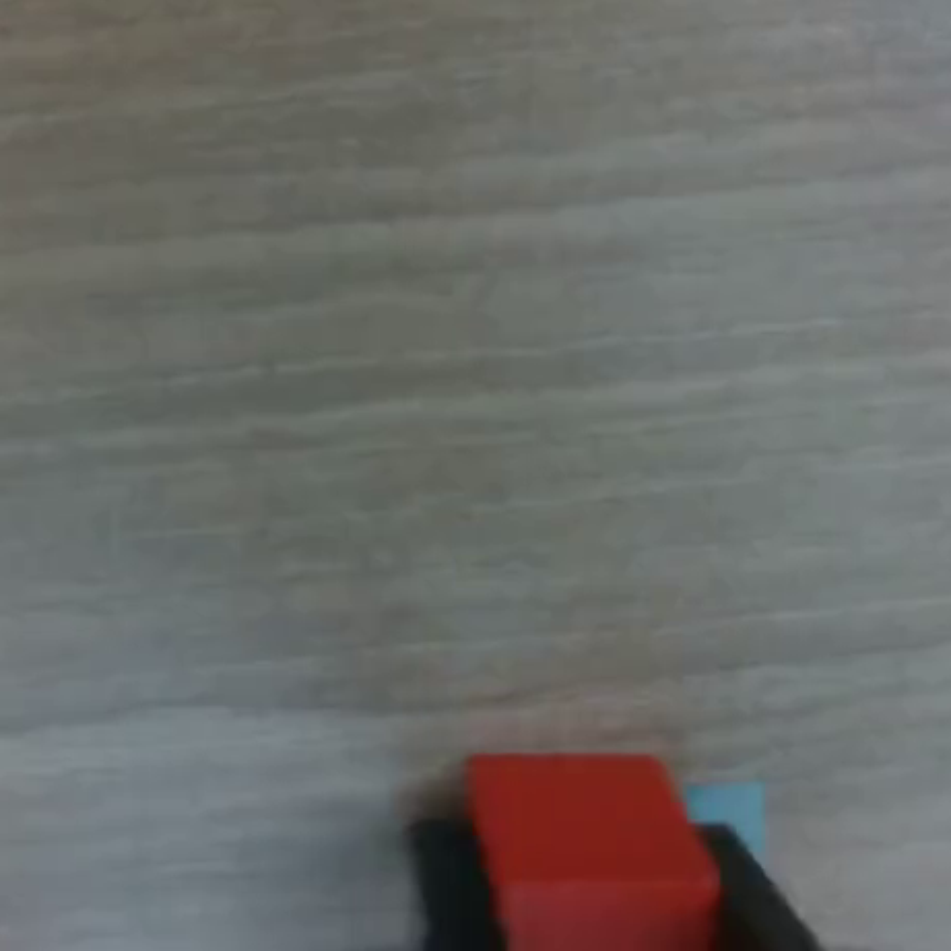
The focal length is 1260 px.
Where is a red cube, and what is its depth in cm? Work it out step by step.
Location: (601, 867)
Endpoints: (483, 853), (706, 853)
Apparent span = 706 - 483 = 223 px
Actual span ≈ 2.5 cm
Depth = focal length * actual span / apparent span = 1260 * 2.5 / 223 = 14.1 cm
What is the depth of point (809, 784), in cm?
16.5
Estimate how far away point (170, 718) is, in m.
0.160
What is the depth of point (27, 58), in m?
0.133
